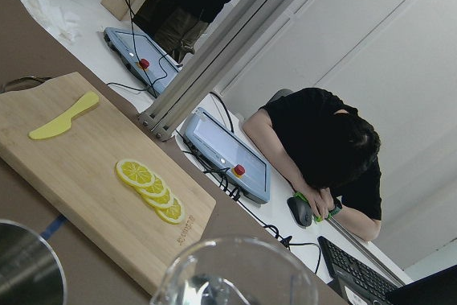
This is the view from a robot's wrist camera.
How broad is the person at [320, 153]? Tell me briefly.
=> I'd say 1.1 ft.
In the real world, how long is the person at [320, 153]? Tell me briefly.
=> Looks like 1.9 ft.
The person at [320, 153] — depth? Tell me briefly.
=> 4.1 ft, roughly.
